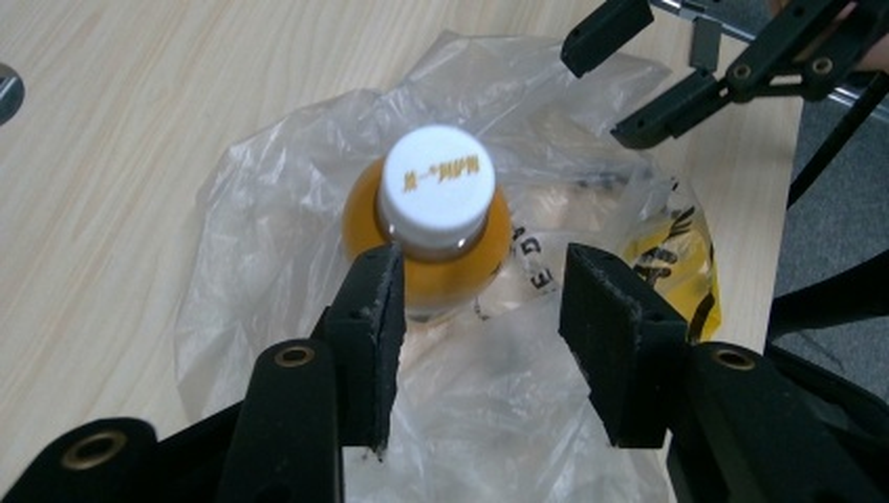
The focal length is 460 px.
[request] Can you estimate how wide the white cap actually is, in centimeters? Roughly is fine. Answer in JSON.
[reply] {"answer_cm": 3}
